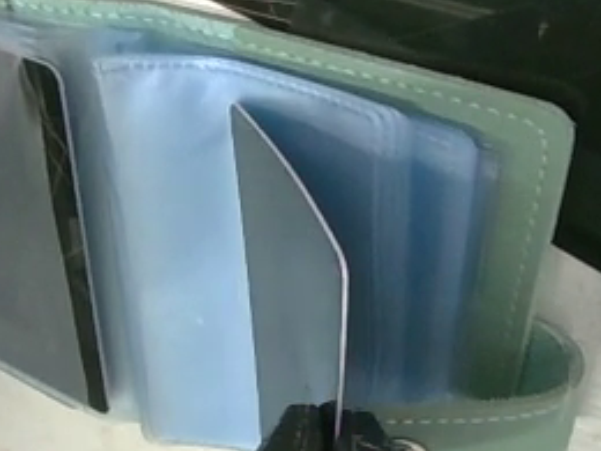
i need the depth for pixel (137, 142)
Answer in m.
around 0.163 m
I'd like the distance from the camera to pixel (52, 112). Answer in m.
around 0.170 m
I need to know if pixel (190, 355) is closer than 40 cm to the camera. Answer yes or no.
yes
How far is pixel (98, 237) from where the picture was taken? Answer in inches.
around 7.1 in
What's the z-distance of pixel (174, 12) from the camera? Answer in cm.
around 15.6 cm
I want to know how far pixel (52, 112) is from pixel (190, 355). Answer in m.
around 0.055 m
